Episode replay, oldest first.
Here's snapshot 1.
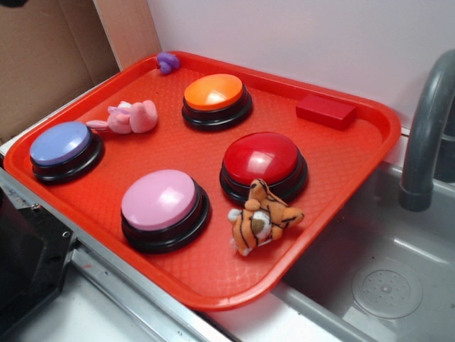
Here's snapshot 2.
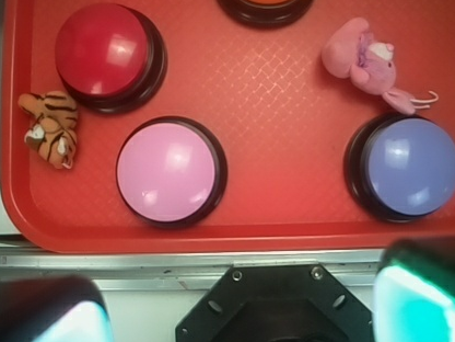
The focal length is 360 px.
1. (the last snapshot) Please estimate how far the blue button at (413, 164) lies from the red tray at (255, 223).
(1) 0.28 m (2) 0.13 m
2
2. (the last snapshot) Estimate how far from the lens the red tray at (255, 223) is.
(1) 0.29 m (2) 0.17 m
1
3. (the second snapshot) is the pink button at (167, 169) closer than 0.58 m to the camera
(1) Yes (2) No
1
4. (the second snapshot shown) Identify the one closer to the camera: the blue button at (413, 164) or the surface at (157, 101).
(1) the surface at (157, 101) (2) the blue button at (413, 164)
2
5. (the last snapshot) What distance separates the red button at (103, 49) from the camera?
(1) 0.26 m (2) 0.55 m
1
